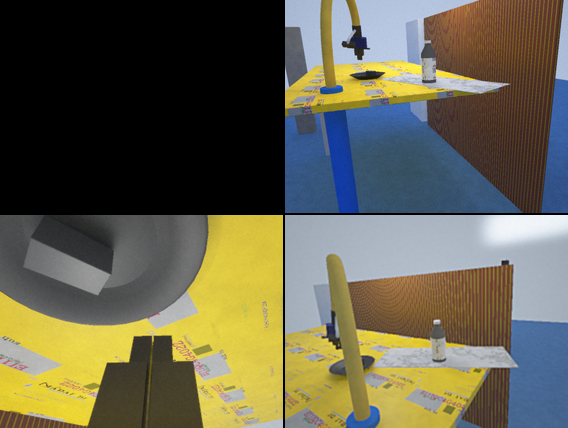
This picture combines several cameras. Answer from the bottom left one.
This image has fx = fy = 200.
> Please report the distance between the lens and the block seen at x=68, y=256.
15.7 cm.
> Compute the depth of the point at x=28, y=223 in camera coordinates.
17.6 cm.
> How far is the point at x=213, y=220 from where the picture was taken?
17.5 cm.
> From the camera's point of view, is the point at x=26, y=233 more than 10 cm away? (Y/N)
Y.
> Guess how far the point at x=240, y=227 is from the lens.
18.0 cm.
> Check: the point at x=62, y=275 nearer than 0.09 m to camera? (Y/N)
N.
